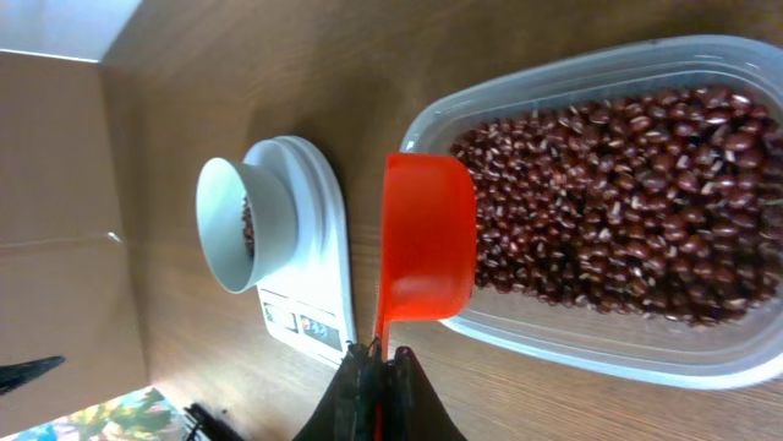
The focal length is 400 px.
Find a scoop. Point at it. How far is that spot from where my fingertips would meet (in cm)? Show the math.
Where the fingertips would meet: pixel (387, 365), depth ≈ 9.5 cm
Scoop: pixel (428, 221), depth ≈ 10.2 cm
Ahead = object depth - fingertip depth = 10.2 - 9.5 = 0.7 cm
Right of the fingertips ≈ 1.1 cm
Down from the fingertips ≈ -3.5 cm
Total distance = sqrt(ahead^2 + right^2 + down^2) = sqrt(0.7^2 + 1.1^2 + (-3.5)^2) = 3.7 cm
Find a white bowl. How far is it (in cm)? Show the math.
Position in the image: (218, 188)
Edges: (245, 164), (245, 289)
Size in pixels = 289 - 164 = 125 px
Real size ≈ 11.2 cm
Depth = focal length * real size / size in pixels = 400 * 11.2 / 125 = 35.8 cm
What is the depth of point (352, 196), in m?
0.357
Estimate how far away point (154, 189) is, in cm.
77.2
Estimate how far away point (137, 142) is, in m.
0.812
